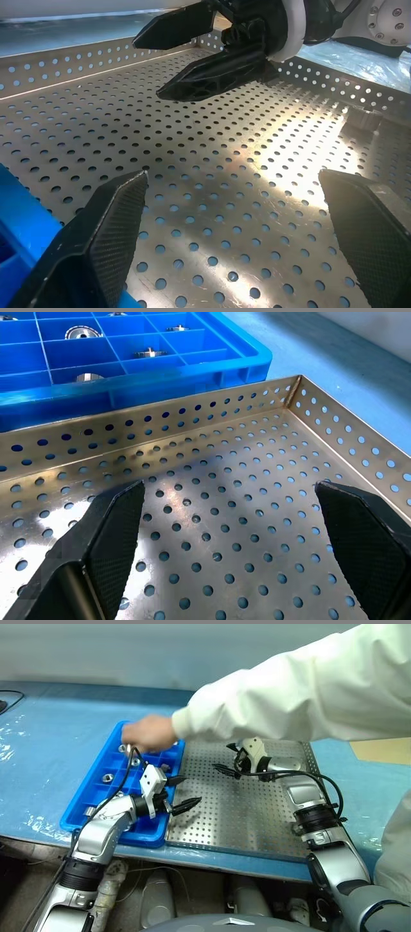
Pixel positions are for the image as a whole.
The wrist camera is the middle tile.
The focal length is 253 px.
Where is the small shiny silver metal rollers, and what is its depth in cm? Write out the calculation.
Position in the image: (81, 333)
Endpoints: (66, 333), (96, 331)
Span in the image = √((96 − 66)² + (333 − 331)²) = 30 px
Actual span ≈ 3.0 cm
Distance = focal length × actual span / span in the image = 253 × 3.0 / 30 = 25.3 cm
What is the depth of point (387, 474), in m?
0.20
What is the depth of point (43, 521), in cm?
15.8
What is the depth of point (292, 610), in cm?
14.4
